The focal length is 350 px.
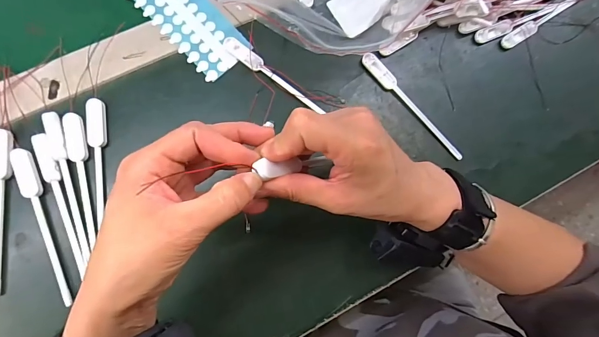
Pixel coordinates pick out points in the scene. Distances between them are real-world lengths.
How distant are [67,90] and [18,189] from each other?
3.93 inches

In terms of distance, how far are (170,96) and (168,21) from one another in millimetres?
78

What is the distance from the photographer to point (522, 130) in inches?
14.58

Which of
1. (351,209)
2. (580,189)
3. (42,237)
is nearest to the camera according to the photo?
(351,209)

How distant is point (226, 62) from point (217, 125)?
0.466ft

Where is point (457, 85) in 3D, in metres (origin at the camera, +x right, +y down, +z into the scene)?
(0.169, -0.088, 0.369)

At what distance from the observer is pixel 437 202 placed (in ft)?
0.834

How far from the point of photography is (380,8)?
0.349m

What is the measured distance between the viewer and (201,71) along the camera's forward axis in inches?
13.67

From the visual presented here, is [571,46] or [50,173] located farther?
[571,46]

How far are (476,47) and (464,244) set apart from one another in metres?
0.226

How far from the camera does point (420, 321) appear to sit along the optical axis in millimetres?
343

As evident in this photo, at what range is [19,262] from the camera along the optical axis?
30.8cm

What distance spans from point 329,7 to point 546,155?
0.900ft

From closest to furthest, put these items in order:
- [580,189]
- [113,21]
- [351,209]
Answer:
[351,209] < [113,21] < [580,189]

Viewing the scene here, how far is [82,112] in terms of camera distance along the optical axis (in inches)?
12.60

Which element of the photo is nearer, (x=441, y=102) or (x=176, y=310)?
(x=176, y=310)

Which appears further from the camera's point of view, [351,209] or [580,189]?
[580,189]

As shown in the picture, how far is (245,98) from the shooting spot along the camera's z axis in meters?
0.348

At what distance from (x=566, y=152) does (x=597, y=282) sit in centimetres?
14.1

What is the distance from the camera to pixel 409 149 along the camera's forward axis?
363 millimetres

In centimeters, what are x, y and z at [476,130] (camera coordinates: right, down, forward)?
(18.7, -4.0, 36.5)

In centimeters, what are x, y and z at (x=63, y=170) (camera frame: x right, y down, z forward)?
(-21.5, 0.2, 31.5)
